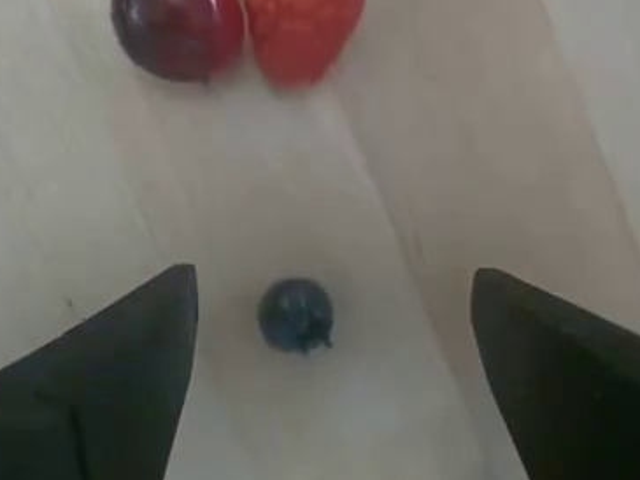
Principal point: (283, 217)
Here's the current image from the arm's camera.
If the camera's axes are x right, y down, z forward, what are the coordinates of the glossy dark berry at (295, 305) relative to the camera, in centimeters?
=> [0.2, 1.9, 12.1]
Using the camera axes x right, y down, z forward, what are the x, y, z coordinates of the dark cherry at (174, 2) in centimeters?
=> [-2.1, -4.0, 10.7]
